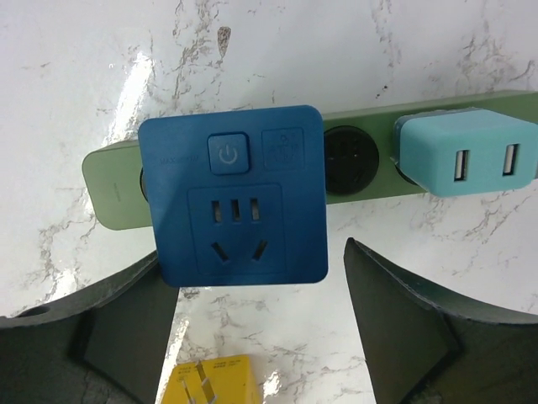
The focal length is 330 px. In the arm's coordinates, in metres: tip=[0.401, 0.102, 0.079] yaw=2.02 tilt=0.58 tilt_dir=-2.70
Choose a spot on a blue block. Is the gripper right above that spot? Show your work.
Blue block: pixel (234, 180)
Going straight down, the gripper lands at: (263, 248)
Error right in the picture ≈ -0.008 m
Error up in the picture ≈ 0.038 m
Picture right, in the arm's axes = (cos(yaw), sin(yaw)) = (cos(2.02), sin(2.02)) = (-0.434, 0.901)
Picture up, in the arm's axes = (-sin(yaw), cos(yaw)) = (-0.901, -0.434)
Move = error right × picture right + error up × picture up = -0.008 × (-0.434, 0.901) + 0.038 × (-0.901, -0.434) = (-0.031, -0.024) m
Goal = tip + move = (0.401, 0.102) + (-0.031, -0.024) = (0.370, 0.078) m
Length of the move = √((-0.031)² + (-0.024)²) = 0.039 m
Lined up (within 0.02 m)? 0.039 ≥ 0.02, so no
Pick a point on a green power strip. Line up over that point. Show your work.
Green power strip: pixel (111, 168)
Going straight down, the gripper lands at: (263, 248)
Error right in the picture ≈ -0.080 m
Error up in the picture ≈ 0.031 m
Picture right, in the arm's axes = (cos(yaw), sin(yaw)) = (cos(2.02), sin(2.02)) = (-0.434, 0.901)
Picture up, in the arm's axes = (-sin(yaw), cos(yaw)) = (-0.901, -0.434)
Move = error right × picture right + error up × picture up = -0.080 × (-0.434, 0.901) + 0.031 × (-0.901, -0.434) = (0.007, -0.086) m
Goal = tip + move = (0.401, 0.102) + (0.007, -0.086) = (0.408, 0.016) m
Length of the move = √(0.007² + (-0.086)²) = 0.086 m
Lined up before the move (within 0.02 m)? 0.086 ≥ 0.02, so no
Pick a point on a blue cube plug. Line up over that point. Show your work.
Blue cube plug: pixel (464, 151)
Going straight down, the gripper lands at: (263, 248)
Error right in the picture ≈ 0.076 m
Error up in the picture ≈ 0.044 m
Picture right, in the arm's axes = (cos(yaw), sin(yaw)) = (cos(2.02), sin(2.02)) = (-0.434, 0.901)
Picture up, in the arm's axes = (-sin(yaw), cos(yaw)) = (-0.901, -0.434)
Move = error right × picture right + error up × picture up = 0.076 × (-0.434, 0.901) + 0.044 × (-0.901, -0.434) = (-0.073, 0.049) m
Goal = tip + move = (0.401, 0.102) + (-0.073, 0.049) = (0.328, 0.151) m
Length of the move = √((-0.073)² + 0.049²) = 0.088 m
Lined up before the move (within 0.02 m)? 0.088 ≥ 0.02, so no
